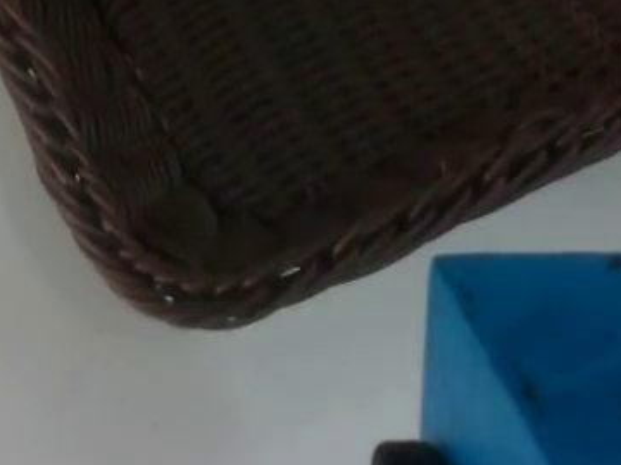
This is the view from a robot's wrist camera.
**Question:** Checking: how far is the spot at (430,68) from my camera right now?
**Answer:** about 36.0 centimeters

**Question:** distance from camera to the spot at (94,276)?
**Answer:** about 35.0 centimeters

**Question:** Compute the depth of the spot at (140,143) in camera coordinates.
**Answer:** about 33.7 centimeters

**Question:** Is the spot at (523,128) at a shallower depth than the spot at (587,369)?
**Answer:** no

